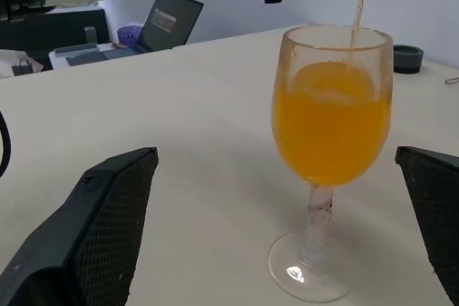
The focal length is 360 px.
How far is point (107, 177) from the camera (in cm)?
7.4
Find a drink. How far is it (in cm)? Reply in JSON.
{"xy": [329, 113], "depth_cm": 19.2}
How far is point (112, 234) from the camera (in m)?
0.071
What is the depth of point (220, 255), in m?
0.282
